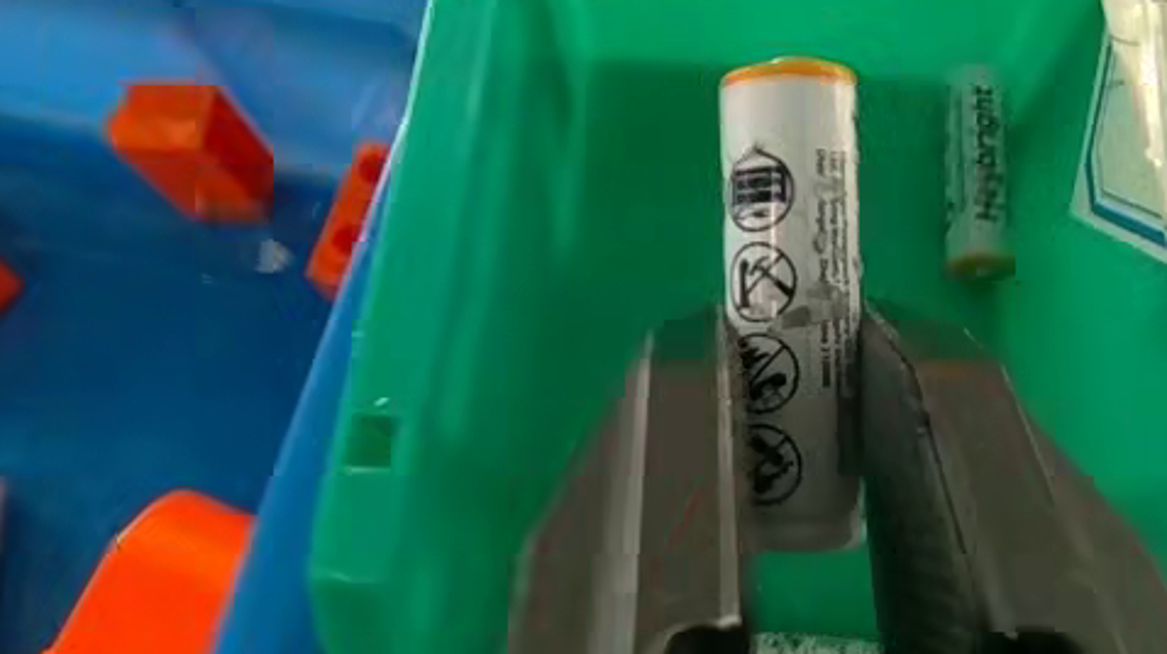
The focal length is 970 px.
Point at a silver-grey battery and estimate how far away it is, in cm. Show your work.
Pixel: (975, 108)
Opposite edges: (946, 172), (1007, 172)
Span in pixels = 1007 - 946 = 61 px
Real span ≈ 1.3 cm
Depth = focal length · real span / span in pixels = 970 · 1.3 / 61 = 20.7 cm
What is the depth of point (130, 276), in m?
0.210
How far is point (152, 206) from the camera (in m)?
0.216
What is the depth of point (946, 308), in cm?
21.0
